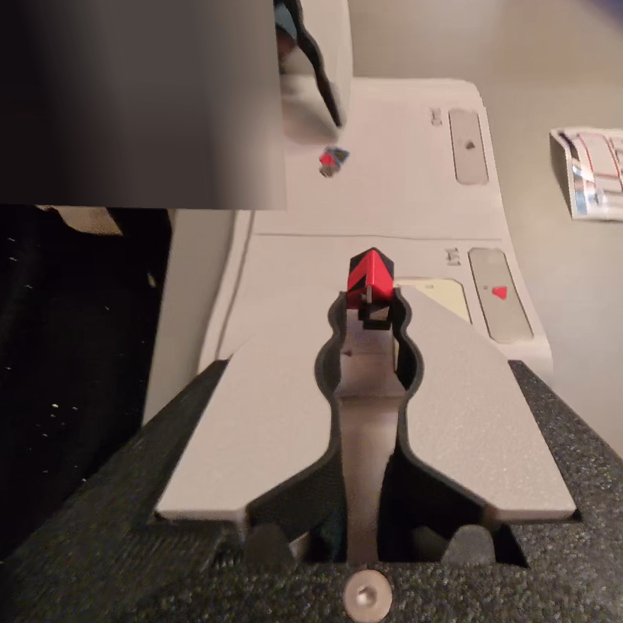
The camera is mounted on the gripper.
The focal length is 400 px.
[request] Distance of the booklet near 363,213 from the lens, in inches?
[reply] around 7.7 inches
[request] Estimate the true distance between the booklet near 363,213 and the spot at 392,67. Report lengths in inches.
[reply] around 4.6 inches
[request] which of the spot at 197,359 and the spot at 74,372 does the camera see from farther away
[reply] the spot at 74,372
